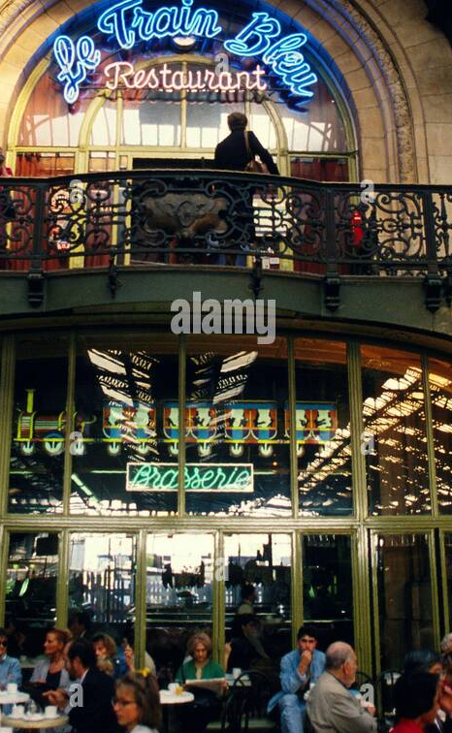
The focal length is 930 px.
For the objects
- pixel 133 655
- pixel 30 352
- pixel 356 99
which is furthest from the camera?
pixel 356 99

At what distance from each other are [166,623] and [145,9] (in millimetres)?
9680

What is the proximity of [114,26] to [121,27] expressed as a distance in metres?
0.11

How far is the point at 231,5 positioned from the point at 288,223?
5755 millimetres

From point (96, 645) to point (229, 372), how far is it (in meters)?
4.92

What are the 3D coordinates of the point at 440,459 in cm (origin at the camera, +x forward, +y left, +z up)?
(1192, -277, -119)

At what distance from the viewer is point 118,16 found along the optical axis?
48.4ft

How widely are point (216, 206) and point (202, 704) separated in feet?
18.0

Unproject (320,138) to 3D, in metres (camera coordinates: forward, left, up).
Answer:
(14.60, -1.49, 3.61)

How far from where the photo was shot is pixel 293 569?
1143 centimetres

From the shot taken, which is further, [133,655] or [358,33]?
[358,33]

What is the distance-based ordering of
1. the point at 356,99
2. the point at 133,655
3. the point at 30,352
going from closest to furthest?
the point at 133,655
the point at 30,352
the point at 356,99

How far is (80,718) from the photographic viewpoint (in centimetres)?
711

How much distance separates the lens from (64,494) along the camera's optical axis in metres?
11.4

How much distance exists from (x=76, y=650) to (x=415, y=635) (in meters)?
5.20

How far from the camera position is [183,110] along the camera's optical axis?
14625 millimetres

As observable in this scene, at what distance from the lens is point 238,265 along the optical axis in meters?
11.9

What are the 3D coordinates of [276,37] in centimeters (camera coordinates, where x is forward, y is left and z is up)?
(1483, -82, 529)

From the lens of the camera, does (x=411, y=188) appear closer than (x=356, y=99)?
Yes

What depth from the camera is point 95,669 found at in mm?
7333

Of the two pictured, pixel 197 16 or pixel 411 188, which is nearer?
pixel 411 188

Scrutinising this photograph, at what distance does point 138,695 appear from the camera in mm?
5442

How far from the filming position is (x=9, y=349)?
38.8ft
